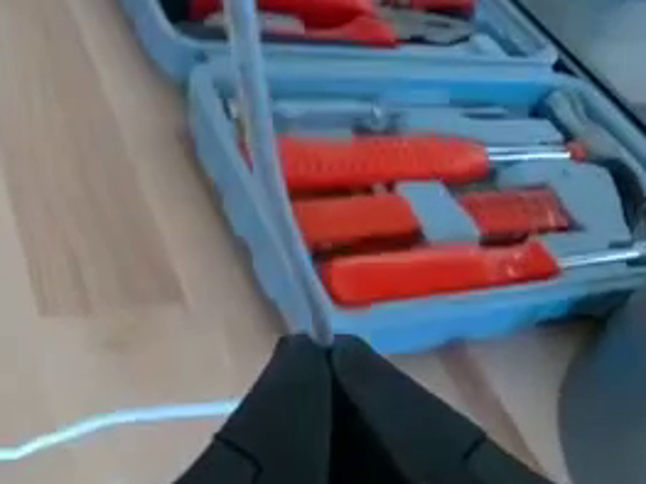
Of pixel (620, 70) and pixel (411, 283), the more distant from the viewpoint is pixel (620, 70).
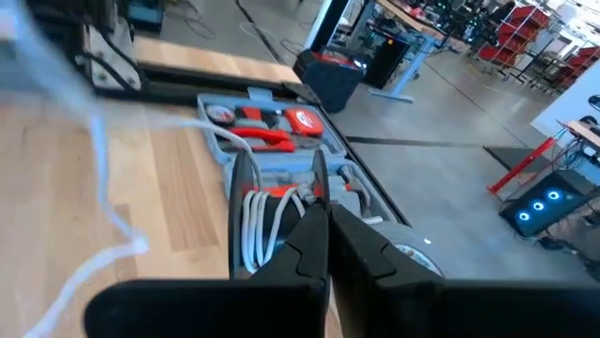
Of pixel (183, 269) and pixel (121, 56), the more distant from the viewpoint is pixel (121, 56).
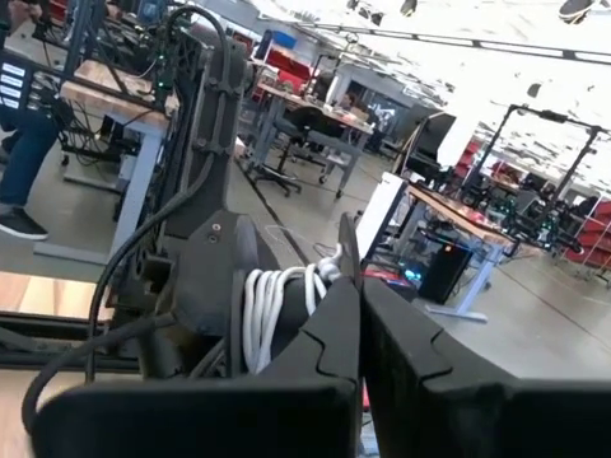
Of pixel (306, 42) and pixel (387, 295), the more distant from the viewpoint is pixel (306, 42).
